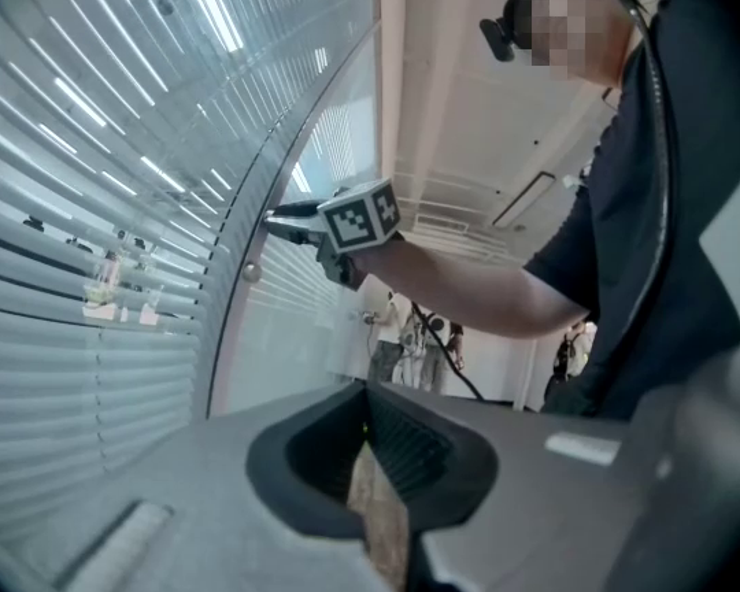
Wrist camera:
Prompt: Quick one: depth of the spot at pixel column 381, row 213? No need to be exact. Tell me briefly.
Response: Estimated at 9 in.

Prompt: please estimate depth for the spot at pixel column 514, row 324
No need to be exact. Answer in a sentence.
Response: The camera is 11 in from the spot at pixel column 514, row 324.

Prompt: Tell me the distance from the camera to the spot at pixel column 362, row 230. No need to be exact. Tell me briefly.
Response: Depth: 9 in.

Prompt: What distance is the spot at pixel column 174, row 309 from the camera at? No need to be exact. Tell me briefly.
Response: 8 in or so.

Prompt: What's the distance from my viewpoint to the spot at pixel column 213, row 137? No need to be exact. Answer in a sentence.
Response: It's 7 in away.

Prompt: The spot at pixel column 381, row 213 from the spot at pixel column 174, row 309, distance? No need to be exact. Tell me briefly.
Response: Estimated: 12 in.

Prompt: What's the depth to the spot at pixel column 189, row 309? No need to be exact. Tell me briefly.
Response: About 9 in from the camera.

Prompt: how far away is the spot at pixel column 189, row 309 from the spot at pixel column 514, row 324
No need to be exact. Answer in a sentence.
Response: It comes to 19 in.

